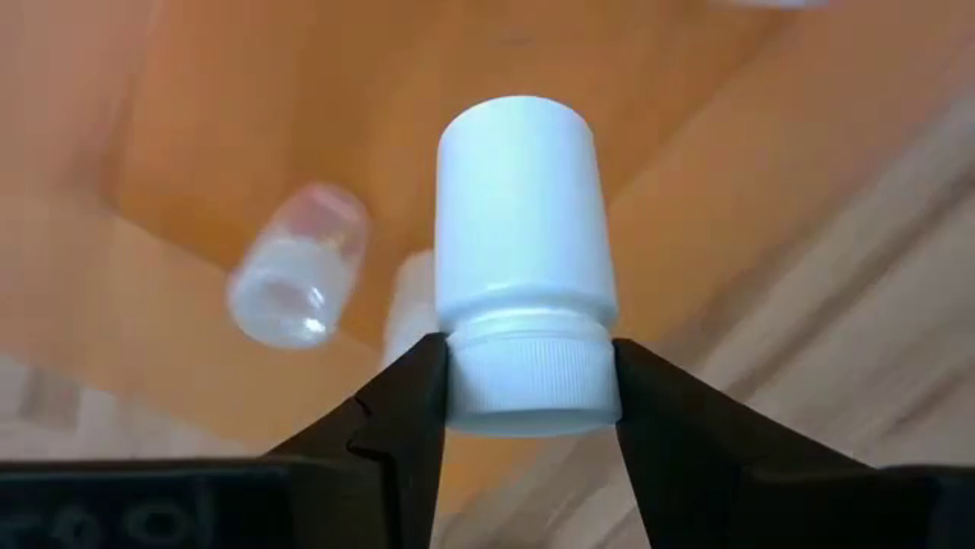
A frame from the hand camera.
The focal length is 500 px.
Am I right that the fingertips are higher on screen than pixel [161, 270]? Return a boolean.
false

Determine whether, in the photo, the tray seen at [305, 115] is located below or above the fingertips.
above

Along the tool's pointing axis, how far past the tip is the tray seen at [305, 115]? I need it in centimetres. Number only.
10.4

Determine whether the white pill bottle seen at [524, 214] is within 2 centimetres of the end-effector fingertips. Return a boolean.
false

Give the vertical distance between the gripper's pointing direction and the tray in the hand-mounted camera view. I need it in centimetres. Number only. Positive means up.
5.0

